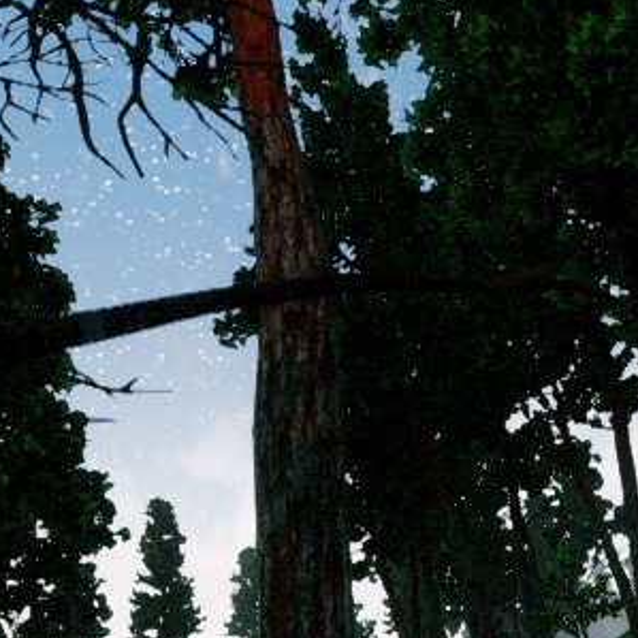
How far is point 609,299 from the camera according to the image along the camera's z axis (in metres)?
0.92

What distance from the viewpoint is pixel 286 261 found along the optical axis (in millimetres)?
9364

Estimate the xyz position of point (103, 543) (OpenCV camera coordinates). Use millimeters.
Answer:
(-10969, 11867, 36057)

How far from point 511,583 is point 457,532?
4677 centimetres

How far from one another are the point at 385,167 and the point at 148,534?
152 feet

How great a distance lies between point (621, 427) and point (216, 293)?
2616 cm

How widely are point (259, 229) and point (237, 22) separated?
13.6 ft

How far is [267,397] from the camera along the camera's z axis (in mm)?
8459

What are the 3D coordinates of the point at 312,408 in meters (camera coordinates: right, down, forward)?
(-0.04, 1.13, 8.25)

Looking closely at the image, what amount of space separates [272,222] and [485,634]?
79.2 feet

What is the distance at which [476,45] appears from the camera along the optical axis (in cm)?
1256

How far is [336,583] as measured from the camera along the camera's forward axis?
7107mm

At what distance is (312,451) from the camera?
7940 millimetres

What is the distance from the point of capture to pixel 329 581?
7.09 m

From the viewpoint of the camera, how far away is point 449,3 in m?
15.4

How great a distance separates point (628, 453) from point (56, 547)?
2848 centimetres

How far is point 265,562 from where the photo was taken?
737 cm

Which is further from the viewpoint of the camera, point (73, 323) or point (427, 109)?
point (427, 109)

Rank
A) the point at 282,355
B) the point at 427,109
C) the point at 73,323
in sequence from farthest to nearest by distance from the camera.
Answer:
1. the point at 427,109
2. the point at 282,355
3. the point at 73,323

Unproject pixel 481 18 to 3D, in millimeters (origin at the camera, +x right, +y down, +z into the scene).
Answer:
(2830, -4948, 12142)

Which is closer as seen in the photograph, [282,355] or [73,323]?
[73,323]

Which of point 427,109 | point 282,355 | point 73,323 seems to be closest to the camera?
point 73,323
